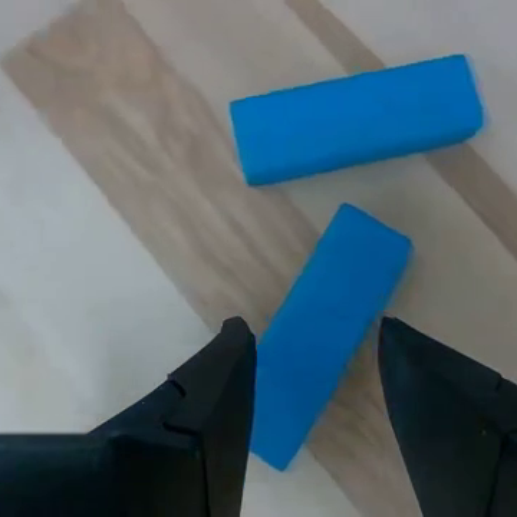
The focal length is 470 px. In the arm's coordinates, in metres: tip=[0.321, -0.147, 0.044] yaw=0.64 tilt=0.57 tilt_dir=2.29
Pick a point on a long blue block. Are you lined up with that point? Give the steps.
Long blue block: pixel (346, 282)
Spot straight below the gripper: (313, 348)
Gap right in the picture ≈ 0.009 m
Gap up in the picture ≈ 0.019 m
Picture right, in the arm's axes = (cos(yaw), sin(yaw)) = (cos(0.64), sin(0.64)) = (0.802, 0.597)
Picture up, in the arm's axes = (-sin(yaw), cos(yaw)) = (-0.597, 0.802)
Move = gap right × picture right + gap up × picture up = 0.009 × (0.802, 0.597) + 0.019 × (-0.597, 0.802) = (-0.004, 0.021) m
Target = tip + move = (0.321, -0.147) + (-0.004, 0.021) = (0.317, -0.126) m
Distance to move = √((-0.004)² + 0.021²) = 0.021 m
Lined up (within 0.02 m)? 0.021 ≥ 0.02, so no
